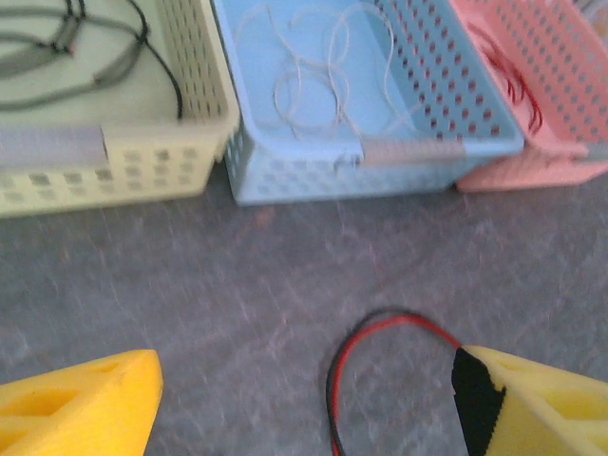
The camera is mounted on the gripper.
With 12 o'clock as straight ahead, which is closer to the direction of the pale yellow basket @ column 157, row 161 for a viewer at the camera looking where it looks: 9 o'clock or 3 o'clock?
9 o'clock
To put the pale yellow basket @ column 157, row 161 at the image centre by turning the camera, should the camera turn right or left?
Left
